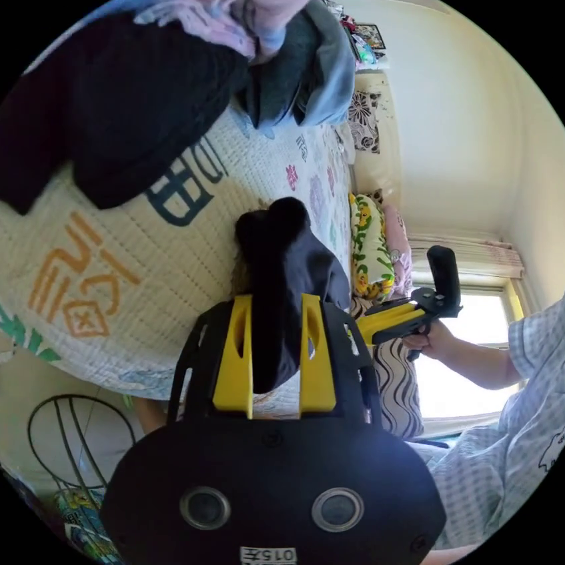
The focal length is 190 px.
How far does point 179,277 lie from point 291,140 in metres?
0.259

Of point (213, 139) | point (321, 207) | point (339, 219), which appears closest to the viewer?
point (213, 139)

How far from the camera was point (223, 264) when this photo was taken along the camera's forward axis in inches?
4.67

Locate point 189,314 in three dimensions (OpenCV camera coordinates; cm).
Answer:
(-5.5, 1.9, 10.1)

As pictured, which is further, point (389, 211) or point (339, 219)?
point (389, 211)

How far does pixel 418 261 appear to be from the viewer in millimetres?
1467

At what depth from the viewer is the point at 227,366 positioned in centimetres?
7.1

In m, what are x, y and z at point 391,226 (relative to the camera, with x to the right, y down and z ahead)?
(0.807, -0.421, 1.226)

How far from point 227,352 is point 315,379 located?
0.040m

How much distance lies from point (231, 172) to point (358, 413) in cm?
16.1

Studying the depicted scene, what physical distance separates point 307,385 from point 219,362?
38 mm

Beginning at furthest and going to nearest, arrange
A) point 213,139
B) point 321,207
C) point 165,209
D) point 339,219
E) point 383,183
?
point 383,183 → point 339,219 → point 321,207 → point 213,139 → point 165,209

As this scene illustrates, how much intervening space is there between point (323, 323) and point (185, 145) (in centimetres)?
11.1

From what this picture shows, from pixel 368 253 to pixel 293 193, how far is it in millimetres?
1009

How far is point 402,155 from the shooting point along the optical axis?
111.6 cm

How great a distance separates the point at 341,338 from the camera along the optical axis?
0.280ft

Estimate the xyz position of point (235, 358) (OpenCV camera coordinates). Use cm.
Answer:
(-2.0, 3.3, 7.5)

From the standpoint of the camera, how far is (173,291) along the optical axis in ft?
0.296

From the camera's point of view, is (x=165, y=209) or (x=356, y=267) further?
(x=356, y=267)

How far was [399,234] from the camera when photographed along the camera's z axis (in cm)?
115.3

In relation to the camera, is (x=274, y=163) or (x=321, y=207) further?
(x=321, y=207)

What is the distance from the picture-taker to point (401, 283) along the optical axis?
1161 millimetres

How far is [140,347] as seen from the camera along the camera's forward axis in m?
0.083
